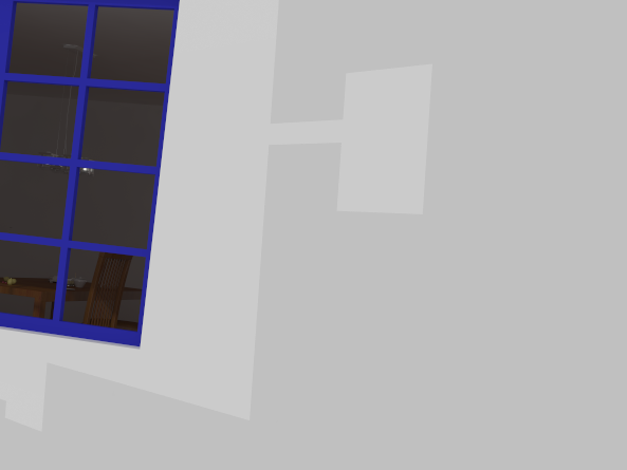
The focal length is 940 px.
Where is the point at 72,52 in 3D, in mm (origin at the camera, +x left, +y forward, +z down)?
(1824, 7142, -1382)

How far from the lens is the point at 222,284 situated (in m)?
3.61

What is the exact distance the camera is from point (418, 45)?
3474mm

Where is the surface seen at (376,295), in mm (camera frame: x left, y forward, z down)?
(-234, 3460, 223)

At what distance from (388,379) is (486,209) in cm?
72

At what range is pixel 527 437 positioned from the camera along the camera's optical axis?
10.8 feet

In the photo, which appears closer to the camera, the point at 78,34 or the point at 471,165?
the point at 471,165

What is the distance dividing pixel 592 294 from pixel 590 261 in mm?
115

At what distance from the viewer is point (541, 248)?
332 centimetres

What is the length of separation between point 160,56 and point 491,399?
4.42 m

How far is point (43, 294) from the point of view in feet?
19.9

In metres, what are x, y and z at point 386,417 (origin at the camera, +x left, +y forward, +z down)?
(-0.27, 3.43, 0.67)

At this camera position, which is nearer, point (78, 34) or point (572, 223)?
point (572, 223)

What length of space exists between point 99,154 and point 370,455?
6.71 m

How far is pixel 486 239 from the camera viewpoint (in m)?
3.37

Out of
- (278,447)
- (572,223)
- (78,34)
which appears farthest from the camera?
(78,34)

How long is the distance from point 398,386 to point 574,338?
65cm

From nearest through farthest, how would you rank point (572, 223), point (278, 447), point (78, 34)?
point (572, 223), point (278, 447), point (78, 34)

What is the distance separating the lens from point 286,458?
351 cm

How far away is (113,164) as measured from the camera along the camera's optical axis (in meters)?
3.84

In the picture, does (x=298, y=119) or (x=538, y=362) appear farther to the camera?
(x=298, y=119)

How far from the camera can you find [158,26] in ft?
19.6

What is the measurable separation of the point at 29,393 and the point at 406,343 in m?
1.56
